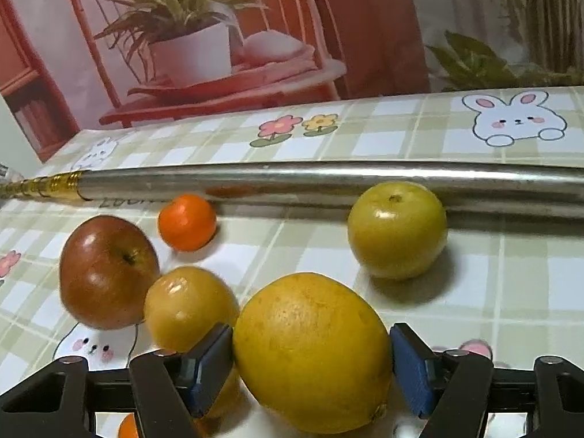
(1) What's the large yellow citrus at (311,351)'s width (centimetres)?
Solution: 5.5 cm
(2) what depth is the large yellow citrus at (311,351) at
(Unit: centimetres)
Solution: 12.0 cm
